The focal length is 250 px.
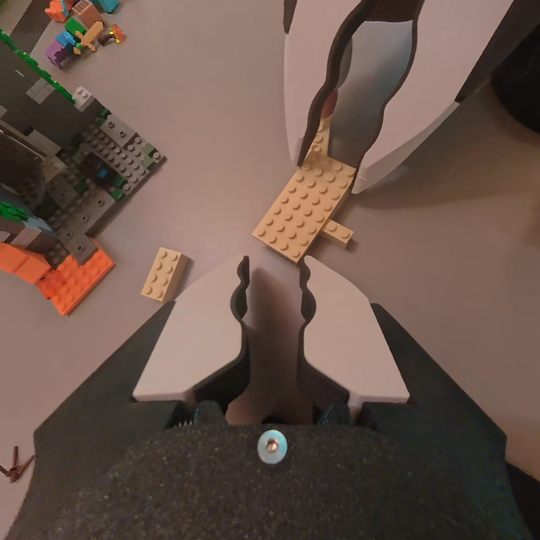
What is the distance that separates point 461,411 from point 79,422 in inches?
3.51

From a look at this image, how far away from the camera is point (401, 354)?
0.237 feet

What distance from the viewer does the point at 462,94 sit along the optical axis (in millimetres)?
95

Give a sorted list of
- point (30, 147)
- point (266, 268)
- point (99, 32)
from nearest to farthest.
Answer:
point (266, 268) < point (30, 147) < point (99, 32)

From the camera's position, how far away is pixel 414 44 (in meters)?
0.094

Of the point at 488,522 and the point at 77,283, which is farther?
the point at 77,283

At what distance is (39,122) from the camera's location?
0.191 m

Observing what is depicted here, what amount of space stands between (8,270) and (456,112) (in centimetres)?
30.5

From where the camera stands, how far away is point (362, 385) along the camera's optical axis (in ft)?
0.208

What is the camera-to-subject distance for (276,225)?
0.144 meters

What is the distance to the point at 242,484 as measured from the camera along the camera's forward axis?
0.043m

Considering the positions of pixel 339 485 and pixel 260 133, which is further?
pixel 260 133

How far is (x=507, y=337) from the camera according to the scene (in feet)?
0.380

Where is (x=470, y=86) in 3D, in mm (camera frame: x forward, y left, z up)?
(93, -76, 69)

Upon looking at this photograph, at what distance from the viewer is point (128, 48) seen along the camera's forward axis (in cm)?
23.4

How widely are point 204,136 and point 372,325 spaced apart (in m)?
0.181

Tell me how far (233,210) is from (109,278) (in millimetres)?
99

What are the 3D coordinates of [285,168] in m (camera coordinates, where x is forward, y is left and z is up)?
(0.168, -0.011, 0.068)

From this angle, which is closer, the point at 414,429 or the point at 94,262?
the point at 414,429

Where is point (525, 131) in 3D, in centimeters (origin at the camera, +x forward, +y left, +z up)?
(13.9, -14.7, 7.9)

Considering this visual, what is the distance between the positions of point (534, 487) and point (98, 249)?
26.2 cm

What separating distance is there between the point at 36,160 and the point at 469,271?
310mm

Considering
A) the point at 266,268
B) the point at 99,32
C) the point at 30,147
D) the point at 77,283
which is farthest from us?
the point at 99,32
